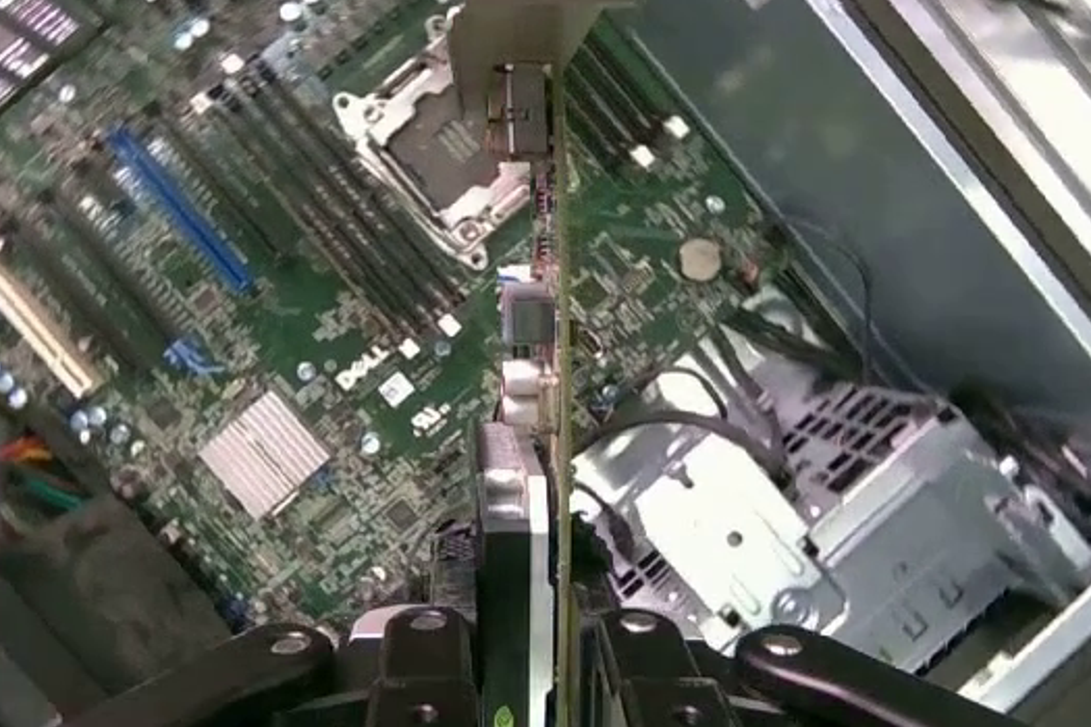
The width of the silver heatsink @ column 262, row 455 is 4.3 cm.
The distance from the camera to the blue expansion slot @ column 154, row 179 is 36.6 cm.
